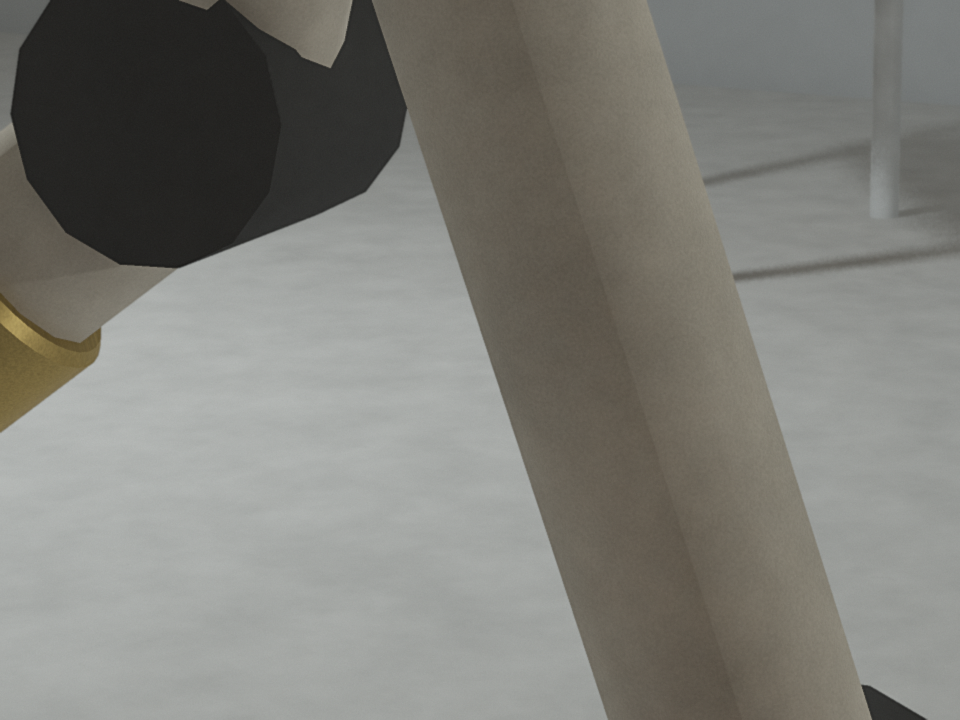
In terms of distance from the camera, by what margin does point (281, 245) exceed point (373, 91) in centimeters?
It's 151.3 cm farther away.

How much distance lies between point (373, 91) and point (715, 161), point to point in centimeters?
About 202.4 cm, straight-line.

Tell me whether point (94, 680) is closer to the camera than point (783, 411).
Yes

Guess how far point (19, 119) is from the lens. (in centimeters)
Depth: 54.5 cm.

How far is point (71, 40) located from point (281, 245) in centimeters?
roughly 155.2 cm

